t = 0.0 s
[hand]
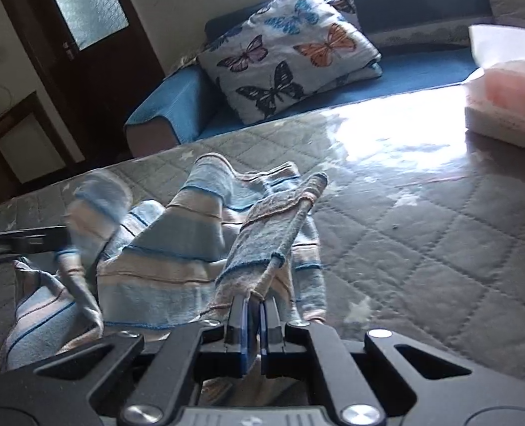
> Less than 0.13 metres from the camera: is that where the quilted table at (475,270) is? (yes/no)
no
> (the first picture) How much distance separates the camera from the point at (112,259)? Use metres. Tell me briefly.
It's about 0.284 metres away.
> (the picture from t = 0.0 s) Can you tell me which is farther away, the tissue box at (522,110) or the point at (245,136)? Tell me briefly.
The point at (245,136) lies farther out.
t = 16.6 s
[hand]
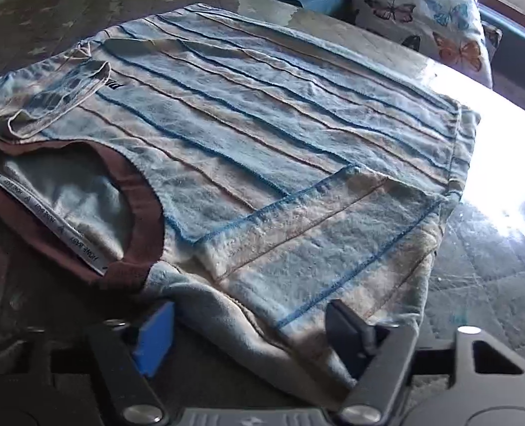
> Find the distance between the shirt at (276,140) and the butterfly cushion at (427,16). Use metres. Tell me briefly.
The distance is about 1.426 metres.
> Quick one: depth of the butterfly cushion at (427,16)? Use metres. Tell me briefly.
Maybe 1.272 metres.
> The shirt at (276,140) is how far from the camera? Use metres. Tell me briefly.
Roughly 0.274 metres.
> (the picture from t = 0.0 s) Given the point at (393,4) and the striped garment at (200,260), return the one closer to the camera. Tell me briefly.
It looks like the striped garment at (200,260) is nearer.
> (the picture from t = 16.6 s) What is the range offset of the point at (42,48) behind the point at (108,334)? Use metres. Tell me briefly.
Approximately 0.261 metres.
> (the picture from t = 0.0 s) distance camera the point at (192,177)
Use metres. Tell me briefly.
Approximately 0.327 metres.
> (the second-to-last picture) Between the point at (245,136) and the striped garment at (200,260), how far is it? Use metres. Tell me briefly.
I'd say 0.245 metres.
